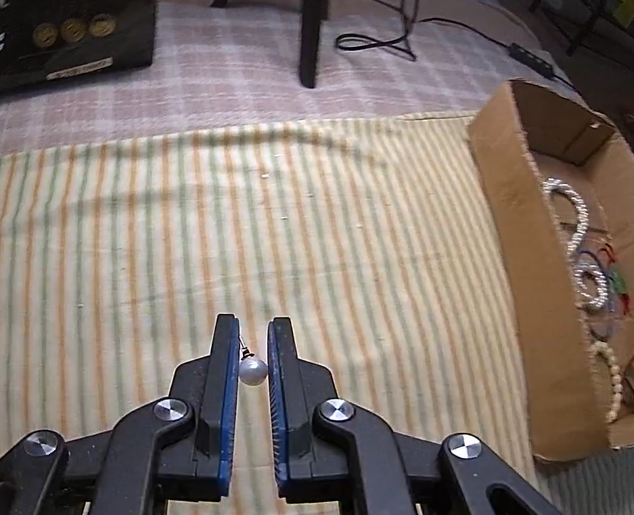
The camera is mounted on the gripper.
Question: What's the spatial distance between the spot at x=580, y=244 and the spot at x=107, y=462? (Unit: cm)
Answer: Approx. 35.5 centimetres

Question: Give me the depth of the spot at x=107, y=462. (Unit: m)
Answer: Approx. 0.062 metres

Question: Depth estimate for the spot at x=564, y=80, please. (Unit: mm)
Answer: Approx. 457 millimetres

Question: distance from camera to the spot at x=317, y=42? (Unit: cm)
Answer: Approx. 29.2 centimetres

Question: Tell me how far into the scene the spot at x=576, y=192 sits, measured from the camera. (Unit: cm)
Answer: Approx. 31.2 centimetres

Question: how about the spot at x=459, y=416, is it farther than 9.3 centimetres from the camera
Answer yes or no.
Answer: Yes

